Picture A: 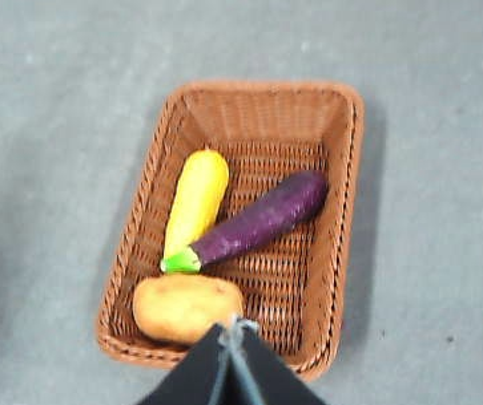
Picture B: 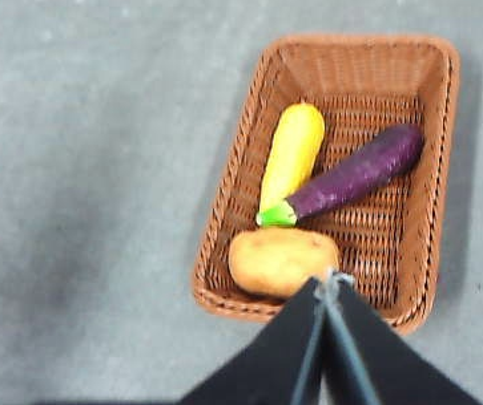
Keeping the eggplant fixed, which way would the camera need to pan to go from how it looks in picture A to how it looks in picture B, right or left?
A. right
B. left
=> B
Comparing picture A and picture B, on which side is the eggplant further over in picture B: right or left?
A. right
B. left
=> A
